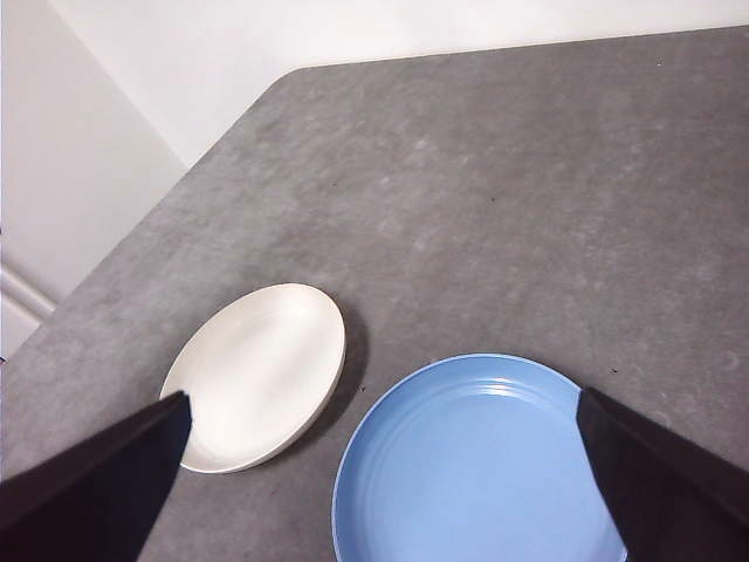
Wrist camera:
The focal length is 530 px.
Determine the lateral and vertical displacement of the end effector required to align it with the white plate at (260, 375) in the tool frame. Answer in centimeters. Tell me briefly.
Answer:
Shift 12.0 cm to the left and 19.9 cm down.
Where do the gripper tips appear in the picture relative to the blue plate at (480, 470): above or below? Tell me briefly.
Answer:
In the picture, the gripper tips are above the blue plate at (480, 470).
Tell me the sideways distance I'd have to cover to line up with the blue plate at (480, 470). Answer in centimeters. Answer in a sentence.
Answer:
Measured left/right from the fingertips, the blue plate at (480, 470) sits 6.7 cm to the right.
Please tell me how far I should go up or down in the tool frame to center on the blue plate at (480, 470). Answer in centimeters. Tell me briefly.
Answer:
Move 18.7 cm down.
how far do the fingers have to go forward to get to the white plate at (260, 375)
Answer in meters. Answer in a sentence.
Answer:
Projected onto the approach axis, the distance from the fingertips to the white plate at (260, 375) comes to 0.339 m.
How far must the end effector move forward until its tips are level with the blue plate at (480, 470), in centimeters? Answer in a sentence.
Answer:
The forward distance from the fingertips along the approach axis to the blue plate at (480, 470) is 19.3 cm.
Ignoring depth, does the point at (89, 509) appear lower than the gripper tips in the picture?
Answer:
Yes.
